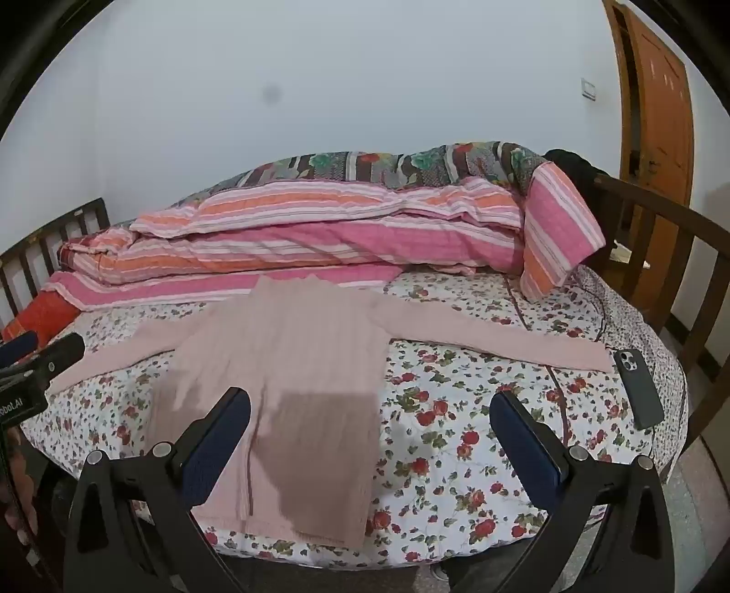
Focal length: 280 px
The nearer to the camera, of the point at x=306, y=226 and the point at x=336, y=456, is the point at x=336, y=456.
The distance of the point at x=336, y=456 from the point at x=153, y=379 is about 33.8 centimetres.
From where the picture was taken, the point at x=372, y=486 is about 25.2 centimetres away.
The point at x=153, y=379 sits 35.7 centimetres from the camera.
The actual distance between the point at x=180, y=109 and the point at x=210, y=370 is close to 96.4 centimetres.
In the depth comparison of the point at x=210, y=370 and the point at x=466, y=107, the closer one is the point at x=210, y=370.
